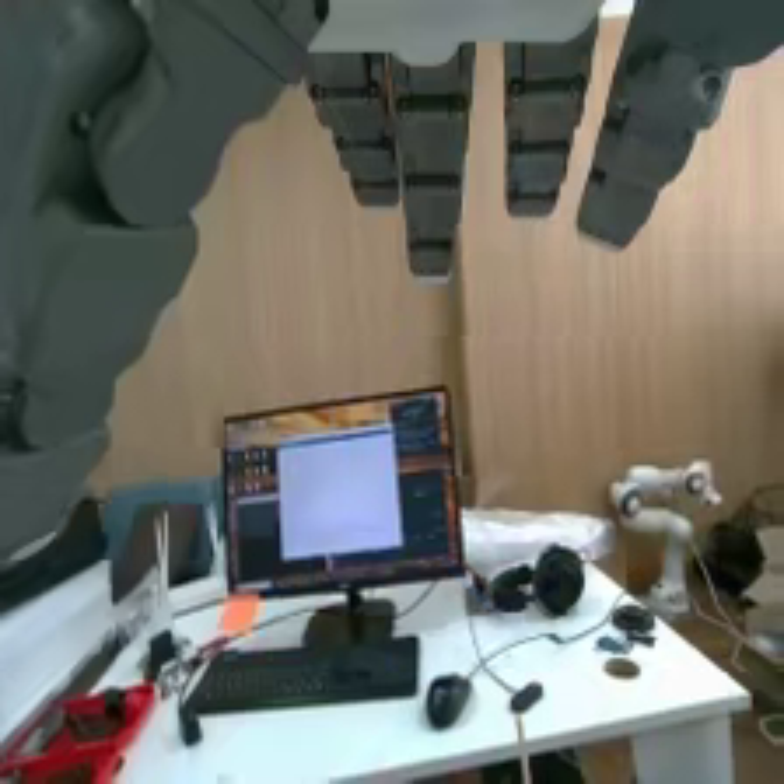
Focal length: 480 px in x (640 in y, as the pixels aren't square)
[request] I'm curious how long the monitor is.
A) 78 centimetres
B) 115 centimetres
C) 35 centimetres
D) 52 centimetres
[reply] D
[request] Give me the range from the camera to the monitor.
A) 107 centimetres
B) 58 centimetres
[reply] A
